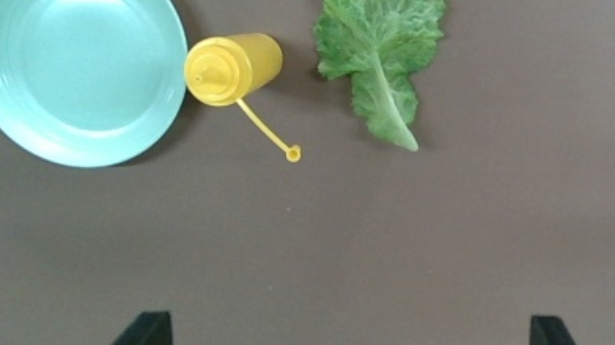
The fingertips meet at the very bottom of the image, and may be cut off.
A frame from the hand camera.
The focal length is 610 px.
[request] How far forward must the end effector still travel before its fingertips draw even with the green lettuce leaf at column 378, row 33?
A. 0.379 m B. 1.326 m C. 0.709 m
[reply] A
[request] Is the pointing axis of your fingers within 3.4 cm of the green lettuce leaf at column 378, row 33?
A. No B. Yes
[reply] A
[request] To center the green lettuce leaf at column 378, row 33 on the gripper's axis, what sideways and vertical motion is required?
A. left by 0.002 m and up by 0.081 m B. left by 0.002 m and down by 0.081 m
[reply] A
